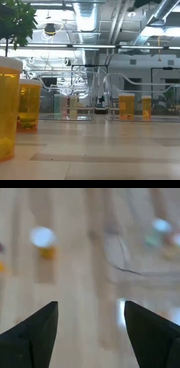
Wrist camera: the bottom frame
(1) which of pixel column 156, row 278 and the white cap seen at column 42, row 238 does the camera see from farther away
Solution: Pixel column 156, row 278 sits farther back.
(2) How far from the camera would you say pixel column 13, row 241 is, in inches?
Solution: 15.2 in, roughly.
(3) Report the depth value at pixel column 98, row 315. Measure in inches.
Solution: I'd say 13.8 in.
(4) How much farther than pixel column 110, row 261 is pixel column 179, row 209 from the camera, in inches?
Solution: Roughly 2.3 in.
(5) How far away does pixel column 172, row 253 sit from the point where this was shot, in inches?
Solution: Maybe 15.9 in.
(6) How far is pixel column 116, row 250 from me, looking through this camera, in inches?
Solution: Depth: 15.7 in.
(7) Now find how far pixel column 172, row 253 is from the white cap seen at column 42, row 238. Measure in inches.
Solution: The distance is about 11.9 in.
